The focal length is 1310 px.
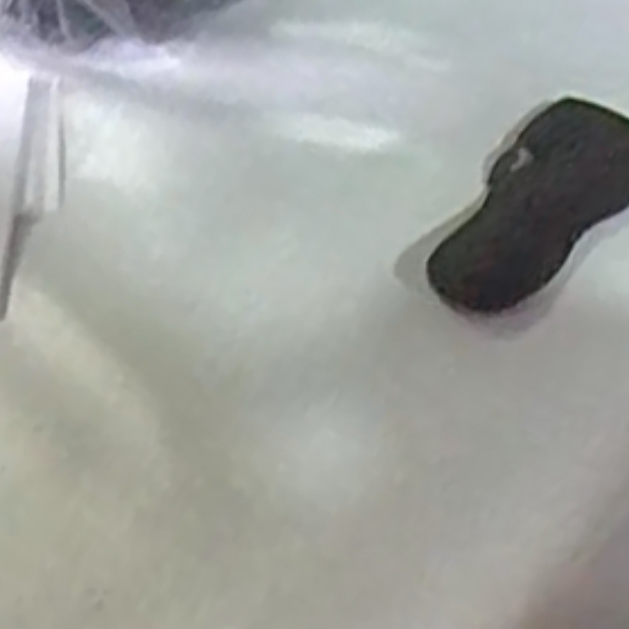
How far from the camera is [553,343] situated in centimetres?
47.6

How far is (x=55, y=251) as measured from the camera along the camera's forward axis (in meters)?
0.543

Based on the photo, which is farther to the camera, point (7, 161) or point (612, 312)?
point (7, 161)

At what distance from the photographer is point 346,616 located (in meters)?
0.426

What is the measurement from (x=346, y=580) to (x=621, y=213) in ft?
0.636

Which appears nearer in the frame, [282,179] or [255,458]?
[255,458]

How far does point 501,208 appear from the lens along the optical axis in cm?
53.1

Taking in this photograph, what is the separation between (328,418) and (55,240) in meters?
0.147

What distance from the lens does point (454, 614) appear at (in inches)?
16.54

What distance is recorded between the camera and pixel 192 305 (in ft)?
1.701

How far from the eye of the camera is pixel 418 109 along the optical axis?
58.1cm

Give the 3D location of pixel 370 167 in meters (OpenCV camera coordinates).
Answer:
(0.024, -0.063, 0.560)

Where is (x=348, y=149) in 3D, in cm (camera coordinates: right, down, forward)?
(1.5, -7.2, 56.7)

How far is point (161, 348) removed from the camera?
1.672 feet

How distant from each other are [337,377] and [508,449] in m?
0.071

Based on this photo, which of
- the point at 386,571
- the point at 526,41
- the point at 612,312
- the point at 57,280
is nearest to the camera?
the point at 386,571

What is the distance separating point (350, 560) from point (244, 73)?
24.5 centimetres

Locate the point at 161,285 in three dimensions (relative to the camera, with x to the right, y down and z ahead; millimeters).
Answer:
(-61, -12, 528)

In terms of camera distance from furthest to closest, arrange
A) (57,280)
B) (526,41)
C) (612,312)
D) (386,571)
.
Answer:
(526,41) > (57,280) > (612,312) > (386,571)

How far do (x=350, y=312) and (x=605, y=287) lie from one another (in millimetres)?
99

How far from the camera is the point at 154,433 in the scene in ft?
1.575

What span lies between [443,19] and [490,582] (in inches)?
11.52

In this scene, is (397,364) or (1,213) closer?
(397,364)
